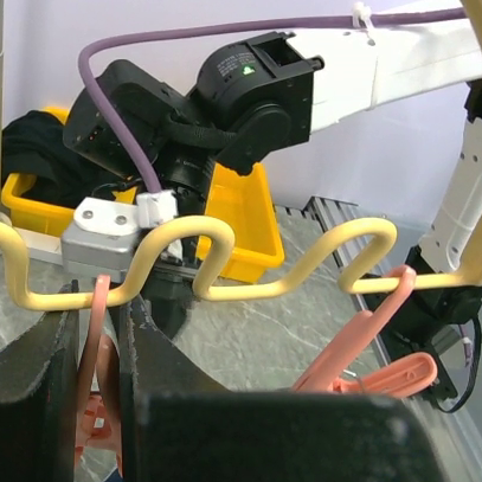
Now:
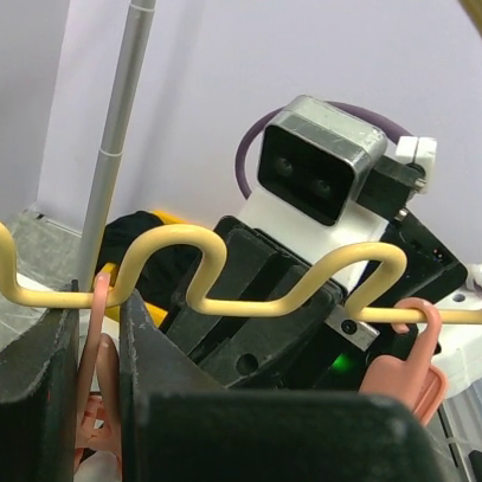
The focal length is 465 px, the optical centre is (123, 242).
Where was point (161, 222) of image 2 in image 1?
[57, 119]
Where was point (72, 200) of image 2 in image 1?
out of view
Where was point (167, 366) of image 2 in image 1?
on the gripper
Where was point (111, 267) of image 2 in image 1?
[17, 179]
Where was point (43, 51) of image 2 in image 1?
out of view
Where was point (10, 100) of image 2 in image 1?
out of view
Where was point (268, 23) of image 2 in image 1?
out of view
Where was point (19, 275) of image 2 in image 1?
out of view
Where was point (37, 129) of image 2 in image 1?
out of view
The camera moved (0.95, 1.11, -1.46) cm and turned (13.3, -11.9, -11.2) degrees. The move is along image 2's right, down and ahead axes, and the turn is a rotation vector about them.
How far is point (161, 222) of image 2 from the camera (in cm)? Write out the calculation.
In image 1: (57, 119)
Lens distortion: small
Corrected for the turn = (57, 119) rotated by (-13.3, 11.9, 11.2) degrees = (168, 229)
Shift in x = 168 - 161 = 7 px, too small to triangulate
Depth by eye: about 76.1 cm
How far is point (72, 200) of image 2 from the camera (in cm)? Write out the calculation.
In image 1: out of view, so can't triangulate
Depth by eye: about 83.7 cm
